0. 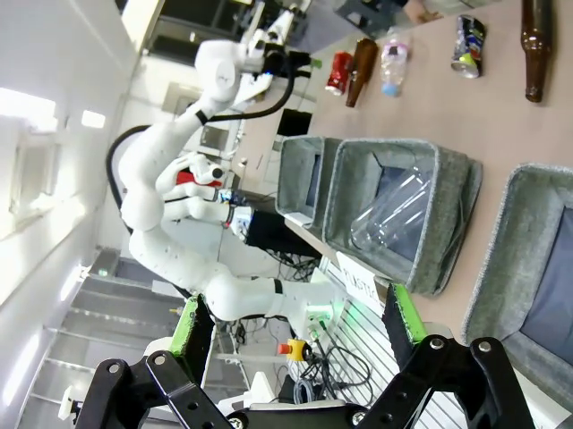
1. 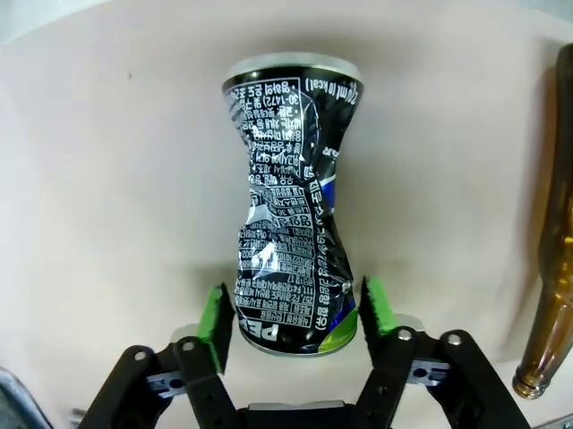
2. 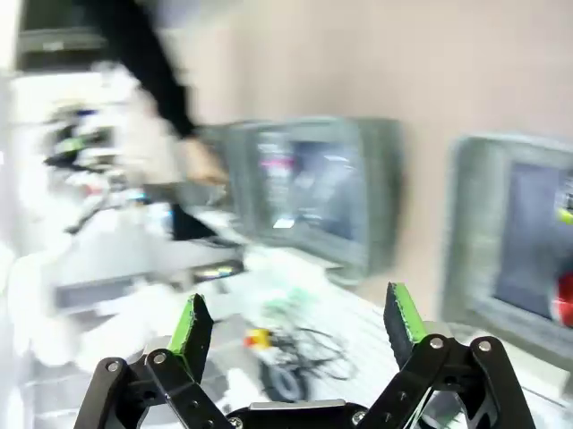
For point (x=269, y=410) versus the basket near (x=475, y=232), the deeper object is the basket near (x=475, y=232).
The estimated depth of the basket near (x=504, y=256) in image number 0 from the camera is one foot.
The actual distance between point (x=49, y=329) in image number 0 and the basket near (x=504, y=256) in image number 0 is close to fourteen feet.
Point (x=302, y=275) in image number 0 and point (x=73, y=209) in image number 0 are eleven feet apart.
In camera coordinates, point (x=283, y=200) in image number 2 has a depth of two feet.
